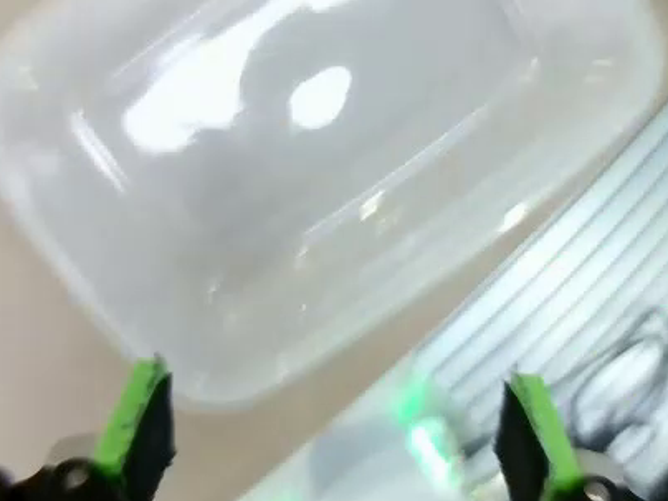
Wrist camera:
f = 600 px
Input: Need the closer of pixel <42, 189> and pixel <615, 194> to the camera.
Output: pixel <42, 189>
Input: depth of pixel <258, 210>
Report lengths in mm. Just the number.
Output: 372
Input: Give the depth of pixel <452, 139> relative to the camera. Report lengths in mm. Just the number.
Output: 388
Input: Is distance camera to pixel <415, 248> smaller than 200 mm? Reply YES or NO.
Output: NO.
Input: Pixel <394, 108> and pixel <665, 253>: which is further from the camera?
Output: pixel <665, 253>
